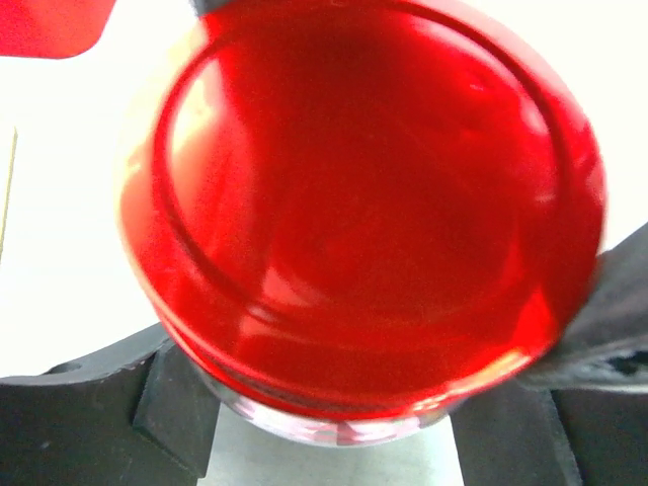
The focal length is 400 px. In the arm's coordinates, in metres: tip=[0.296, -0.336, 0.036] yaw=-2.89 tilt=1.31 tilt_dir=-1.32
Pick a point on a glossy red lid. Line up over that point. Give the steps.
Glossy red lid: at (360, 215)
Going straight down, the gripper lands at: (331, 294)
Gap right in the image ≈ 0.006 m
Gap up in the image ≈ -0.021 m (measured in the arm's xy plane; from this camera angle, the point appears above the landing spot)
Image right, in the arm's axes = (cos(yaw), sin(yaw)) = (cos(-2.89), sin(-2.89)) = (-0.969, -0.249)
Image up, in the arm's axes = (-sin(yaw), cos(yaw)) = (0.249, -0.969)
Move = gap right * image right + gap up * image up = 0.006 * (-0.969, -0.249) + (-0.021) * (0.249, -0.969) = (-0.011, 0.019) m
Goal = tip + move = (0.296, -0.336) + (-0.011, 0.019) = (0.285, -0.317) m
Length of the move = sqrt((-0.011)^2 + 0.019^2) = 0.022 m
Lined up before moving (within 0.02 m)? 0.022 >= 0.02, so no
